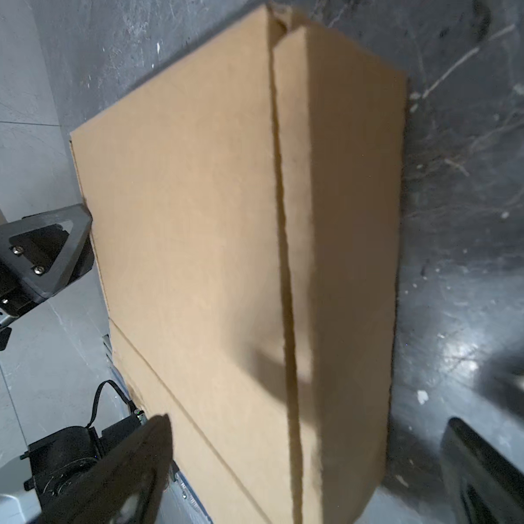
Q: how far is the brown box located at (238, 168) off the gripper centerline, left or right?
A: 1.9 cm to the left.
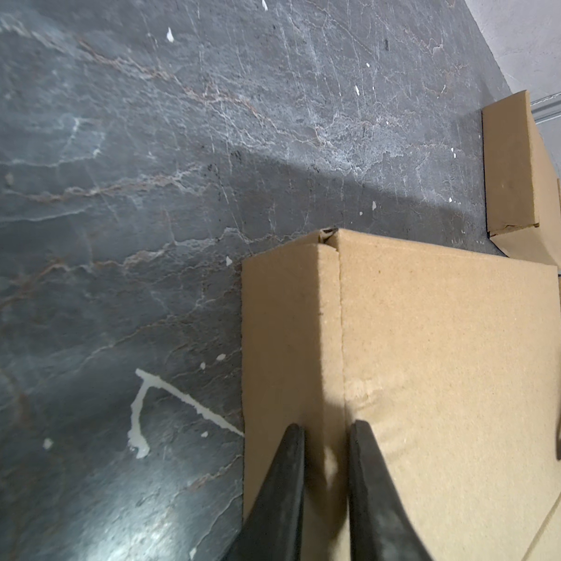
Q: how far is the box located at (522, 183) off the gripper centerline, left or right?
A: 23.3 cm to the right.
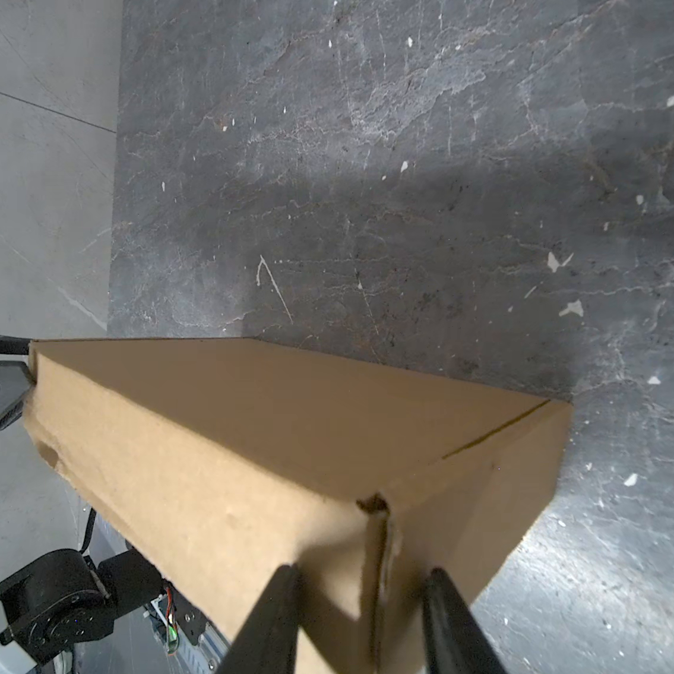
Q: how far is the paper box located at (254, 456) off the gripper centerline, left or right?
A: 2.7 cm to the left.
